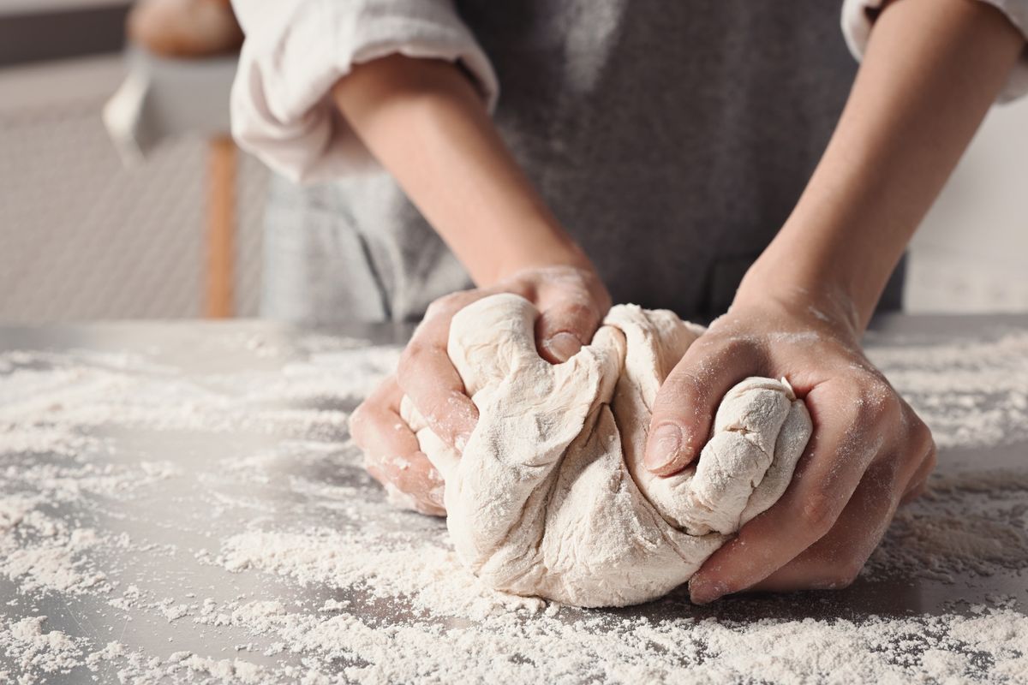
- the dough at [589, 458]_width: 18.5 centimetres
- viewer distance to the dough at [589, 458]: 75.5 centimetres
